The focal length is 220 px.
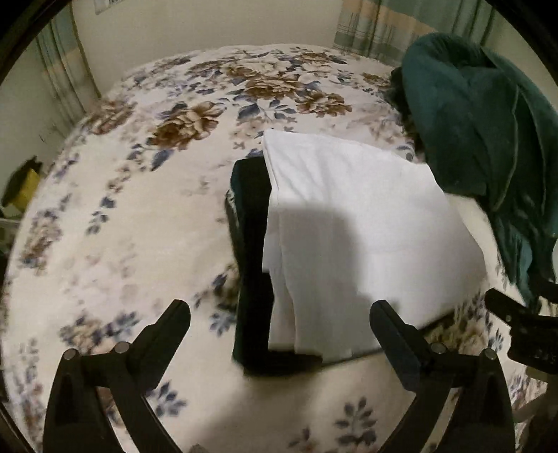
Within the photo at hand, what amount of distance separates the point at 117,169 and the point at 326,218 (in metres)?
0.38

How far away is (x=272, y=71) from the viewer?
0.47 meters

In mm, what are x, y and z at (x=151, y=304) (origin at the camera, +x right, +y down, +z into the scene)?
(-146, 87, 208)

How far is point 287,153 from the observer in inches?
6.37

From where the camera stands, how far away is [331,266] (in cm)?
13.0

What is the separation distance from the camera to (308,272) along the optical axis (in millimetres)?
124

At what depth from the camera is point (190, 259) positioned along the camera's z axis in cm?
23.9

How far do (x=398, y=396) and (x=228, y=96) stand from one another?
1.948 ft

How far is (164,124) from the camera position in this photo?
0.36 m

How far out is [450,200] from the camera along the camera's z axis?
30.3 centimetres

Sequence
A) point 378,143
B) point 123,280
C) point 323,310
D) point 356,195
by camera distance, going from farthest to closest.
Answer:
point 378,143, point 123,280, point 356,195, point 323,310

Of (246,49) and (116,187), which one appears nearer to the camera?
(116,187)

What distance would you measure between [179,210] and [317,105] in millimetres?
330

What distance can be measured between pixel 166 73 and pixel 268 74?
0.36 meters

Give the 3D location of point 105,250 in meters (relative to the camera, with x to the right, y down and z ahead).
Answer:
(-0.242, 0.030, 0.235)

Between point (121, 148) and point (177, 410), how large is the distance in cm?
44.8

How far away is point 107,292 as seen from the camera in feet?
0.68

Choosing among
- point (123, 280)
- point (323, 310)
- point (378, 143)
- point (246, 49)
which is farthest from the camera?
point (246, 49)

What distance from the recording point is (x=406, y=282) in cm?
13.6

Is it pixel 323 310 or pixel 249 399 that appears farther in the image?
pixel 249 399

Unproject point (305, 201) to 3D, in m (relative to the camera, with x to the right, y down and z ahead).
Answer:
(0.017, -0.016, 0.140)

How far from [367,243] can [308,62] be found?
63.0cm

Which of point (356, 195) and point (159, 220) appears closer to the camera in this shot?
point (356, 195)
